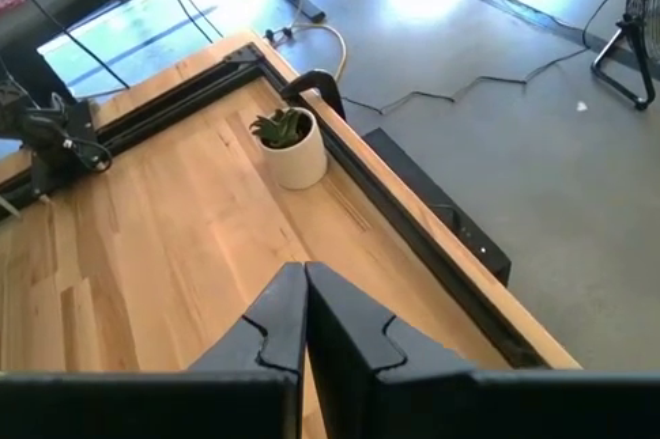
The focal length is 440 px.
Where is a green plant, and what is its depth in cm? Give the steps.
Location: (281, 131)
Opposite edges: (258, 136), (301, 121)
Size in the image = sqrt((301 - 258)^2 + (136 - 121)^2) = 46 px
Physical size: about 5.4 cm
Distance from the camera = focal length * physical size / size in the image = 440 * 5.4 / 46 = 51.7 cm
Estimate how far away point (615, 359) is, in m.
1.073
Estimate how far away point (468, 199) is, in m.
1.479
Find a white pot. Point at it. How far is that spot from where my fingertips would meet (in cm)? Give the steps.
Where the fingertips would meet: pixel (309, 277), depth: about 10.9 cm
White pot: pixel (300, 161), depth: about 53.1 cm
Ahead = object depth - fingertip depth = 53.1 - 10.9 = 42.2 cm
Right of the fingertips: about 2.9 cm
Down from the fingertips: about -6.8 cm
Distance = sqrt(ahead^2 + right^2 + down^2) = sqrt(42.2^2 + 2.9^2 + (-6.8)^2) = 42.8 cm
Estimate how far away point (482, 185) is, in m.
1.491
